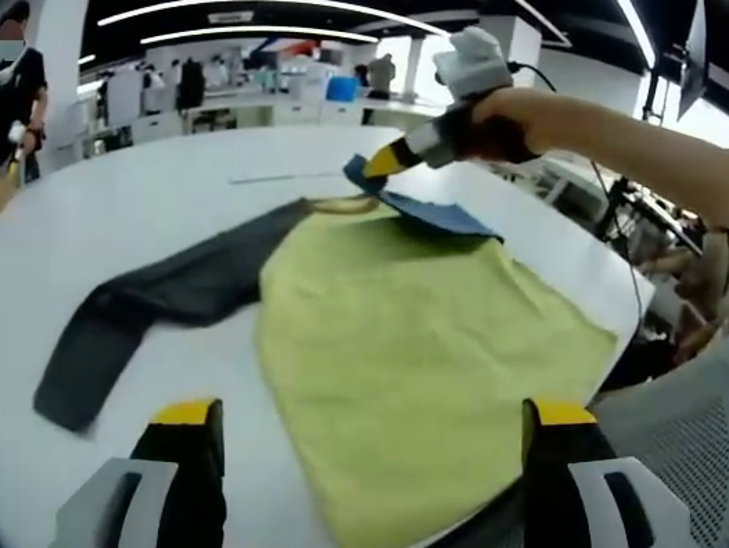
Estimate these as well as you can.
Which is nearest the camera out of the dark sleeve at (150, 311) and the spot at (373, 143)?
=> dark sleeve at (150, 311)
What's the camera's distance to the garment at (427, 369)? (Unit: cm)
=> 22.1
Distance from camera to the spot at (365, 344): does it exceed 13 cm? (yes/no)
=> Yes
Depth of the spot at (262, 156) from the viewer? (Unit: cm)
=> 64.3
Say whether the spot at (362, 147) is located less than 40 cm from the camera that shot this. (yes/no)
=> No
